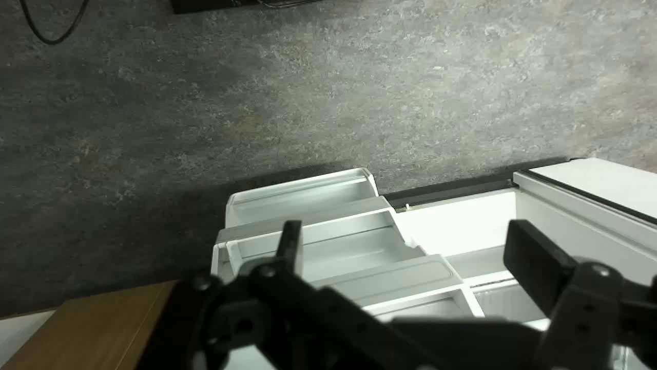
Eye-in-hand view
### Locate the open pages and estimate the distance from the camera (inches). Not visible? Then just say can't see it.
can't see it

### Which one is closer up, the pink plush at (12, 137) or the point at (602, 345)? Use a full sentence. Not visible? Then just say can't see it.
can't see it

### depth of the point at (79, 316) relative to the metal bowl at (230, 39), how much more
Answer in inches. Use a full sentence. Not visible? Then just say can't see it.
can't see it

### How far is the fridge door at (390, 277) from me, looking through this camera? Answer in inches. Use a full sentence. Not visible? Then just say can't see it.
The range from the camera to the fridge door at (390, 277) is 20.1 inches.

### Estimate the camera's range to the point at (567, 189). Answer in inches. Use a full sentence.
Measured from the camera, the point at (567, 189) is 43.9 inches away.

